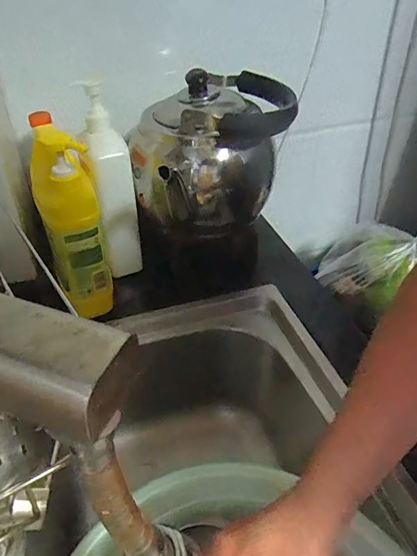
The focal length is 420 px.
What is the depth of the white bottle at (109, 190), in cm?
56.4
